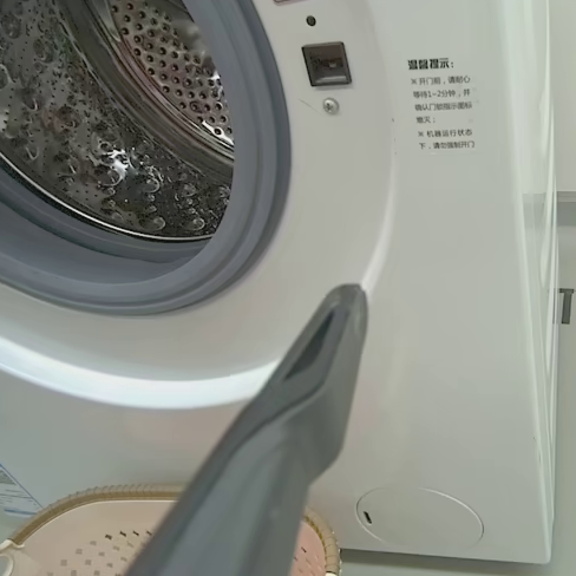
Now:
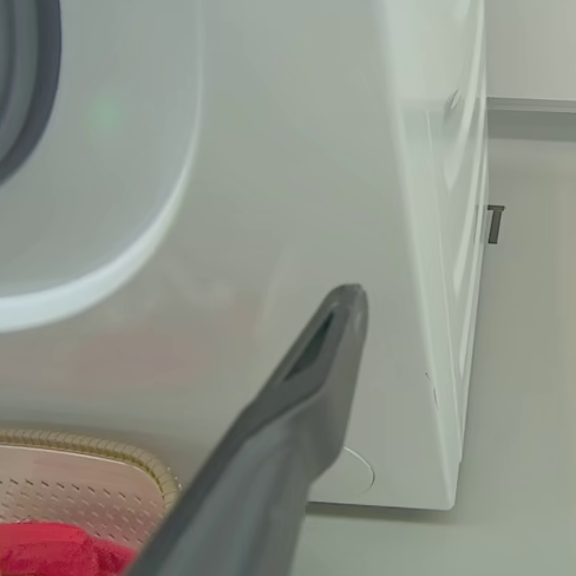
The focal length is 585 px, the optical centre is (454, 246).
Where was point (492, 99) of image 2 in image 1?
[564, 193]
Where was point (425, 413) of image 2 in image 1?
[531, 472]
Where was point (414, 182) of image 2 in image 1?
[530, 290]
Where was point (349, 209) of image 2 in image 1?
[484, 311]
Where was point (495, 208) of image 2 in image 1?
[565, 291]
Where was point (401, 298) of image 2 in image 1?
[518, 376]
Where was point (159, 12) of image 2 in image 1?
[360, 183]
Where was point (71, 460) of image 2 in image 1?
hidden
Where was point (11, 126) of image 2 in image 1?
[239, 256]
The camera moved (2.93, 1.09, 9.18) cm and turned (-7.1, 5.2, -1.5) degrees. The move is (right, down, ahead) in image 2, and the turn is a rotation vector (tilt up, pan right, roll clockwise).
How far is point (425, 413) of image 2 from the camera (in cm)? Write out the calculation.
Same point in image 1: (531, 472)
Lens distortion: small
Corrected for the turn = (531, 472) rotated by (7.1, -5.2, 1.5) degrees = (471, 392)
Shift in x = 471 − 425 = 46 px
Pixels from centre = 471 − 454 = 17 px
Depth = (focal length × move right − pixels from centre × move ahead) / shift = (585 × 2.93 − 17 × 9.18) / 46 = (1714.05 − 156.06) / 46 = 1557.99 / 46 = 33.9 cm
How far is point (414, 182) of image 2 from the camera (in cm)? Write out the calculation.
Same point in image 1: (530, 290)
Lens distortion: small
Corrected for the turn = (530, 290) rotated by (7.1, -5.2, 1.5) degrees = (476, 219)
Shift in x = 476 − 414 = 62 px
Pixels from centre = 476 − 454 = 22 px
Depth = (focal length × move right − pixels from centre × move ahead) / shift = (585 × 2.93 − 22 × 9.18) / 62 = (1714.05 − 201.96) / 62 = 1512.09 / 62 = 24.4 cm
